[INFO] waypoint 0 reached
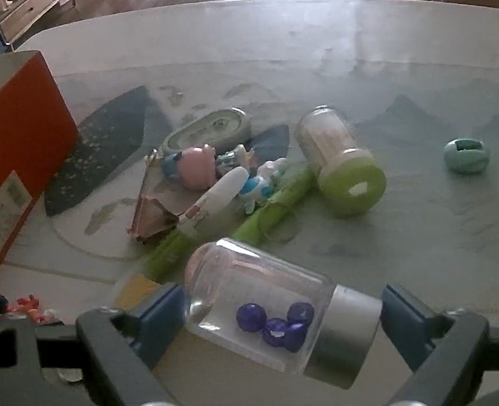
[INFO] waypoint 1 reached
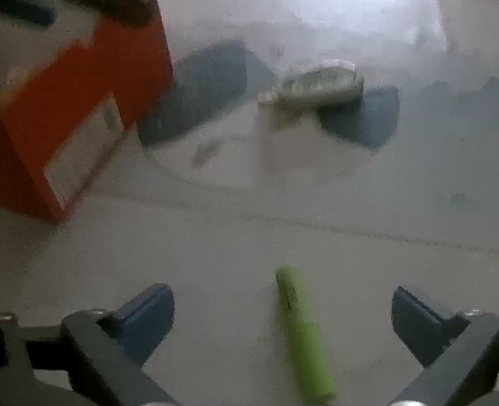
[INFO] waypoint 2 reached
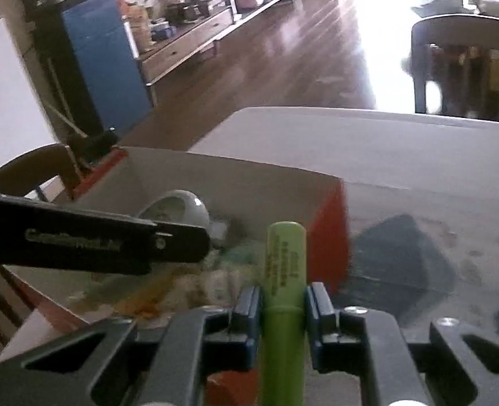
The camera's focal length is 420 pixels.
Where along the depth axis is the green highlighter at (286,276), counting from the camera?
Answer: About 13.3cm
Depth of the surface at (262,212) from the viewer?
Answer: About 44.6cm
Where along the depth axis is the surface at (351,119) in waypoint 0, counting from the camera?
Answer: About 37.5cm
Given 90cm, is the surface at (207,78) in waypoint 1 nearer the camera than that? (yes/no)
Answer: Yes
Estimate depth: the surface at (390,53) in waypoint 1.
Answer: About 41.0cm
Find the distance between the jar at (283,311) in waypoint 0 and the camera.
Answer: About 13.5cm
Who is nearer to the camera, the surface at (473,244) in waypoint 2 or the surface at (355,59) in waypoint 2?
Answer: The surface at (473,244) in waypoint 2
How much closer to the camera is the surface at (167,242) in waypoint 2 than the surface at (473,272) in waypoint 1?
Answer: 6.1cm
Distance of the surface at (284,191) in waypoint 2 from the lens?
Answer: About 41.0cm
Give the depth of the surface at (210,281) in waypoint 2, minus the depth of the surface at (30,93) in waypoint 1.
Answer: 14.2cm
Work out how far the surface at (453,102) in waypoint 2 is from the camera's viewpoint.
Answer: About 204.8cm
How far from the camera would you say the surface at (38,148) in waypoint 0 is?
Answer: About 37.0cm
